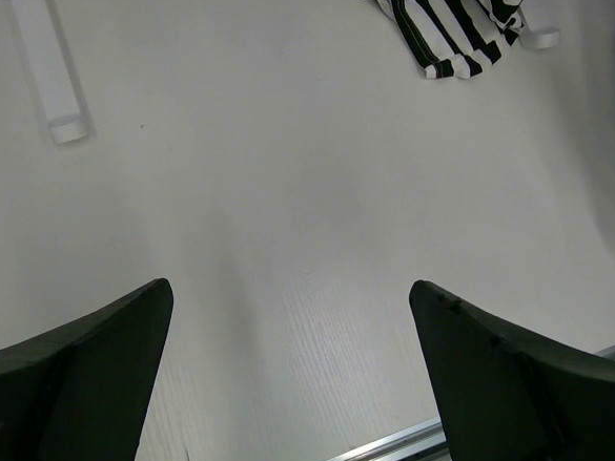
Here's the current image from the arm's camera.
Prompt: For this image, determine the depth of pixel (105, 129). No need to be exact.
Response: 381 mm

Prompt: For this image, determine the depth of pixel (118, 348). No need to be exact.
Response: 103 mm

Prompt: For this image, determine the depth of pixel (58, 184). No need to be exact.
Response: 364 mm

Prompt: For this image, determine the depth of pixel (549, 321). No need to be exact.
Response: 416 mm

Prompt: For this image, determine the depth of pixel (542, 344). No need to be exact.
Response: 88 mm

